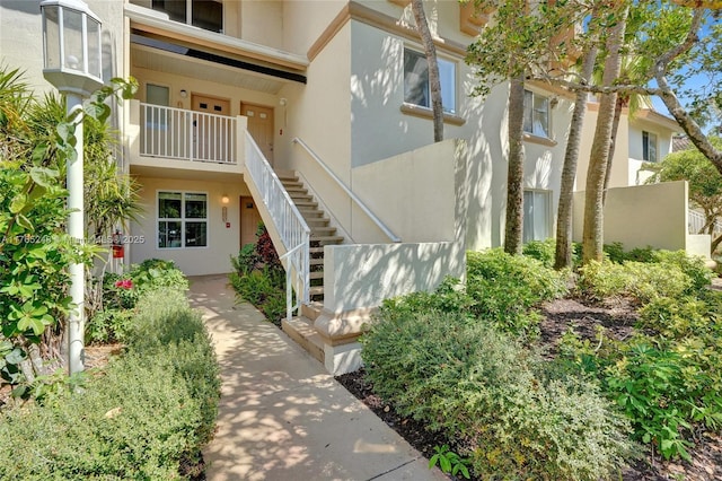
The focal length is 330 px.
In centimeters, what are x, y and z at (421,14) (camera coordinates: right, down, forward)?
(119, -445, 656)

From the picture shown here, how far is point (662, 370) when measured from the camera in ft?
8.48

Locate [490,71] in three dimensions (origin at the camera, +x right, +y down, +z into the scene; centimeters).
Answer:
(214, -279, 551)

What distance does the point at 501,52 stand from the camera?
521 cm

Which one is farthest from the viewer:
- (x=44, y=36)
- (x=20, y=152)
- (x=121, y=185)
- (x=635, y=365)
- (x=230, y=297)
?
(x=230, y=297)

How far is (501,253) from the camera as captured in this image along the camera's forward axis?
7.25m

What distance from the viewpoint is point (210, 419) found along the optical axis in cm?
236

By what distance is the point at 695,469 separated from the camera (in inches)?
95.0

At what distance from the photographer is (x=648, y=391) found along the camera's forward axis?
8.39ft

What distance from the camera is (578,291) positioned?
22.2 ft

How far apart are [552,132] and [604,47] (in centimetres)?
691

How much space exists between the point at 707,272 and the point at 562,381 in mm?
7927

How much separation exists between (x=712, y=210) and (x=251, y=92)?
57.2 ft

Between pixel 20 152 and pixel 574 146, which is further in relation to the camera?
pixel 574 146

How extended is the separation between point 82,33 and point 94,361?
3469mm

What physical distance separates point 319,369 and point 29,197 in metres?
3.19

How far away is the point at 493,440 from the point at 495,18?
5983mm

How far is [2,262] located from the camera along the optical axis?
2.08m

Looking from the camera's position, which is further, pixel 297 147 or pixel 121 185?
pixel 297 147

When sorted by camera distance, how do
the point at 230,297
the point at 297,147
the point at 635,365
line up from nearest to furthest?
the point at 635,365 → the point at 230,297 → the point at 297,147

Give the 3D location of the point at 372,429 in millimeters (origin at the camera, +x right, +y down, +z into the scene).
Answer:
(107, 1701, 3002)

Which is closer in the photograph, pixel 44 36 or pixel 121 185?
pixel 44 36

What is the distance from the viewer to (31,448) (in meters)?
1.66
